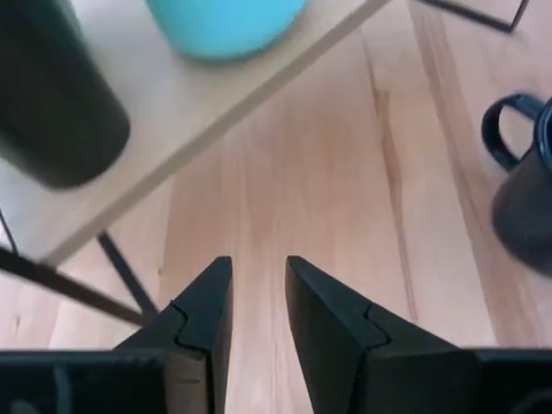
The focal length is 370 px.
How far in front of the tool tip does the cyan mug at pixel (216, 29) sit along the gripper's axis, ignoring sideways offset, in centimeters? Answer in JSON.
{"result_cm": 9.1}

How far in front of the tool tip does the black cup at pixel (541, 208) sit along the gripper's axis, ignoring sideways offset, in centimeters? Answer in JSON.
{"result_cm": 9.8}

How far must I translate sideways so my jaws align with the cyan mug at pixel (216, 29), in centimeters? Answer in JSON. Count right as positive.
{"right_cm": -1.5}

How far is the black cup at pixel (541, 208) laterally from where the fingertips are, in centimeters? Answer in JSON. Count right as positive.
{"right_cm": 16.5}

